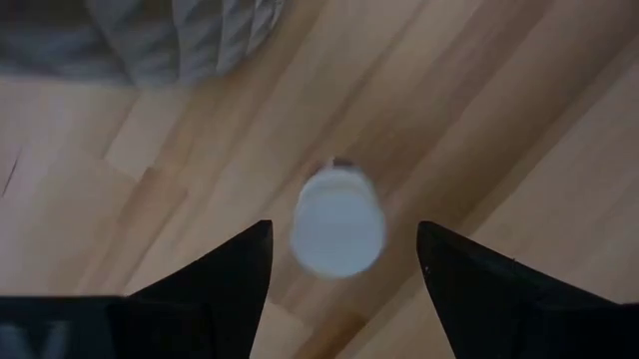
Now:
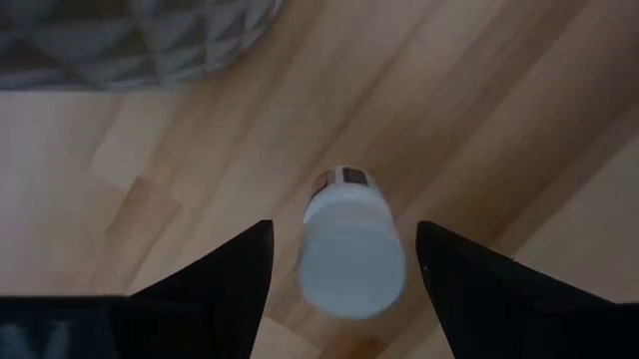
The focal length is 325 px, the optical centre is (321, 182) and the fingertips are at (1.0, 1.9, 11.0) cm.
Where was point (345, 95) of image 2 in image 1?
[338, 91]
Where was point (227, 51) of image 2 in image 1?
[235, 52]
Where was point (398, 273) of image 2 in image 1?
[377, 243]
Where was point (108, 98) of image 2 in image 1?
[123, 95]
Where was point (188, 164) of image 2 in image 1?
[194, 155]
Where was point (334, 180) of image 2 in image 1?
[325, 170]
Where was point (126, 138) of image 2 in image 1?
[138, 132]
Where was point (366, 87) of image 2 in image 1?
[357, 83]
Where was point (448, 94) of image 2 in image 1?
[430, 88]
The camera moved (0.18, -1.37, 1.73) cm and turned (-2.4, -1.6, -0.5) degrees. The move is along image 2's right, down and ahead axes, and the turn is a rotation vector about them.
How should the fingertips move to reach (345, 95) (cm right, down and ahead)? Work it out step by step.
Match in image 1: (338, 91)
Lens distortion: small
With the camera's turn undone = (338, 91) rotated by (2.4, 1.6, 0.5) degrees = (348, 76)
Disparity in y = 76 - 95 = -19 px
Pixels from centre = 76 - 182 = -106 px
Depth = (focal length * move down - pixels from centre * move ahead) / disparity = (325 * (-1.37) - (-106) * 1.73) / (-19) = (-445.25 - (-183.38)) / (-19) = -261.87 / (-19) = 13.8 cm
Right of the camera = (x - centre x) * depth / focal length = (345 - 321) * 13.8 / 325 = 1.0 cm
Down from the camera = (y - centre y) * depth / focal length = (95 - 182) * 13.8 / 325 = -3.7 cm
From the fingertips = (right, down, depth) - fingertips = (1.0, -3.7, 13.8) - (1.0, 1.9, 11.0) = (0.0, -5.6, 2.8) cm
Between the fingers? no
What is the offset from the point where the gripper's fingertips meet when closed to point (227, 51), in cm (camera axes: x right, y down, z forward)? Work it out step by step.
Match in image 1: (235, 52)
Lens distortion: small
With the camera's turn undone = (235, 52) rotated by (2.4, 1.6, 0.5) degrees = (244, 36)
Disparity in x = 244 - 227 = 17 px
Pixels from centre = 244 - 321 = -77 px
Depth = (focal length * move right - pixels from centre * move ahead) / disparity = (325 * 0.18 - (-77) * 1.73) / 17 = (58.5 - (-133.21)) / 17 = 191.71 / 17 = 11.3 cm
Right of the camera = (x - centre x) * depth / focal length = (227 - 321) * 11.3 / 325 = -3.3 cm
Down from the camera = (y - centre y) * depth / focal length = (51 - 182) * 11.3 / 325 = -4.6 cm
From the fingertips = (right, down, depth) - fingertips = (-3.3, -4.6, 11.3) - (1.0, 1.9, 11.0) = (-4.3, -6.5, 0.3) cm
Between the fingers? no
